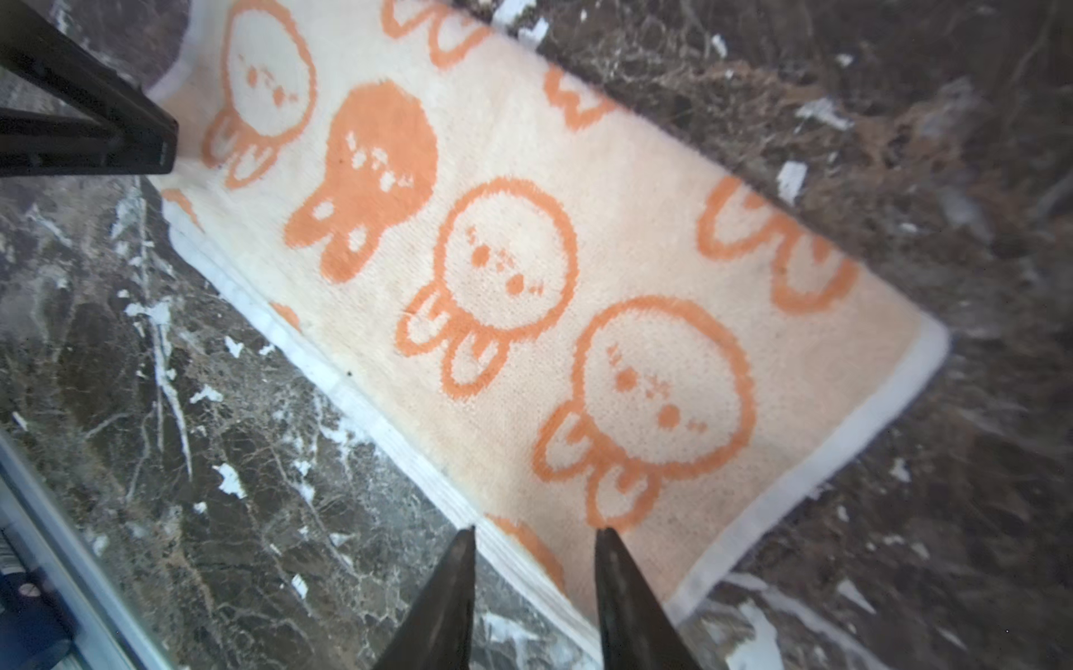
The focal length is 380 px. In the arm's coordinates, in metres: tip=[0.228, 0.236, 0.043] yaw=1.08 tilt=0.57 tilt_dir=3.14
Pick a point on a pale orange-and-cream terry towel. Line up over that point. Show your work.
Pale orange-and-cream terry towel: pixel (594, 340)
Going straight down, the gripper lands at: (550, 511)
Gap right in the picture ~ 0.014 m
Gap up in the picture ~ 0.050 m
Picture right, in the arm's axes = (cos(yaw), sin(yaw)) = (cos(1.08), sin(1.08)) = (0.471, 0.882)
Picture up, in the arm's axes = (-sin(yaw), cos(yaw)) = (-0.882, 0.471)
Move = gap right * picture right + gap up * picture up = 0.014 * (0.471, 0.882) + 0.050 * (-0.882, 0.471) = (-0.038, 0.036) m
New position = tip + move = (0.228, 0.236) + (-0.038, 0.036) = (0.190, 0.272) m
Distance to move = sqrt((-0.038)**2 + 0.036**2) = 0.052 m
Lined up before the move (within 0.02 m)? 0.052 >= 0.02, so no
